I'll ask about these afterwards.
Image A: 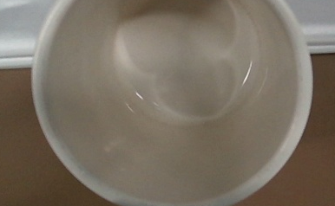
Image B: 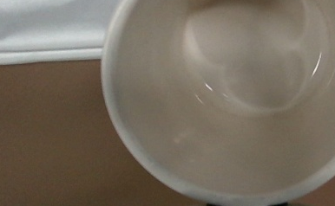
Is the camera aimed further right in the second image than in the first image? no
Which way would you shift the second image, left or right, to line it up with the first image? left
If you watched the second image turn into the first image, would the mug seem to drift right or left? left
